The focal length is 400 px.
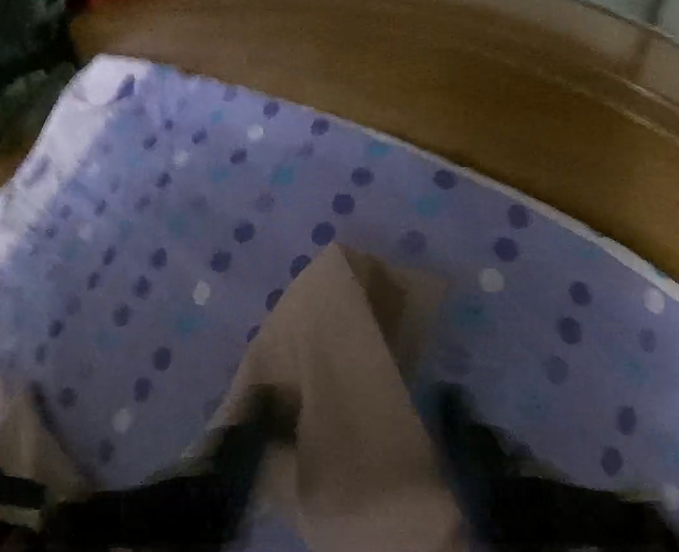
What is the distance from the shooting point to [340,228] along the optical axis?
19.6 centimetres

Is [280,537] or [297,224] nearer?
[280,537]

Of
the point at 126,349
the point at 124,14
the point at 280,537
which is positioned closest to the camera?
the point at 280,537

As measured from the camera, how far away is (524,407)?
14.4cm

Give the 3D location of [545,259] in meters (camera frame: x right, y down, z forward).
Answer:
(0.097, -0.009, 0.169)

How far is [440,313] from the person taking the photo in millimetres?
169

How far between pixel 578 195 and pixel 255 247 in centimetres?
15.9

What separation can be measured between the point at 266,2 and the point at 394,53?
91mm

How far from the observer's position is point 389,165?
0.679 feet

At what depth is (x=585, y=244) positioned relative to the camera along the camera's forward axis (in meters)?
0.17

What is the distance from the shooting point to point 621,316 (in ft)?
0.49

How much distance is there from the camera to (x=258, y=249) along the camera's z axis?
20.1 cm

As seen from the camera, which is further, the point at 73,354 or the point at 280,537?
the point at 73,354

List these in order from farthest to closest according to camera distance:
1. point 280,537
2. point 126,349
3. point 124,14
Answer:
point 124,14 > point 126,349 > point 280,537

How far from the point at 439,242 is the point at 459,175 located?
4.3 cm

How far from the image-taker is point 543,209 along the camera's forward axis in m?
0.18

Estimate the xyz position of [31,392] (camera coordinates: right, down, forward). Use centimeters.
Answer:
(-19.5, 7.0, 18.5)

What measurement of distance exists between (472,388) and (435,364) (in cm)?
1.9

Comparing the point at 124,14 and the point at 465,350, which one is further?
the point at 124,14

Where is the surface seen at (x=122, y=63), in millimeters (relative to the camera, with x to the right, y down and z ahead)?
(-217, -214, 311)

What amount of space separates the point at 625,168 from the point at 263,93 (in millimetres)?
223

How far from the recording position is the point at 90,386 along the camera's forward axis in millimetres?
182

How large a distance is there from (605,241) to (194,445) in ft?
0.71
